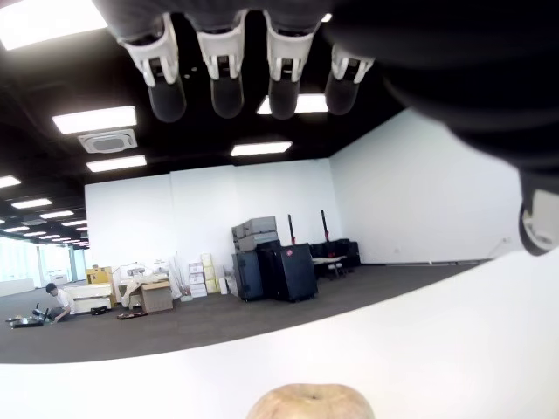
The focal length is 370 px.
Tell me which of point 143,373 and point 239,346 is more distant from the lens.
A. point 239,346 B. point 143,373
A
Tell me which of point 119,381 and point 202,354 is more distant from the lens.
A. point 202,354 B. point 119,381
A
please estimate depth for point 225,358
A. 521 millimeters B. 1072 millimeters
A
Can you tell how far point 250,356 is from the camera?
A. 913 millimeters B. 512 millimeters
B
What's the distance between point 119,381 and point 143,373?
A. 17 millimeters B. 45 millimeters C. 10 millimeters D. 27 millimeters
B
Point 202,354 is how far from point 250,356?
A. 733 millimeters B. 92 millimeters C. 367 millimeters D. 183 millimeters
B
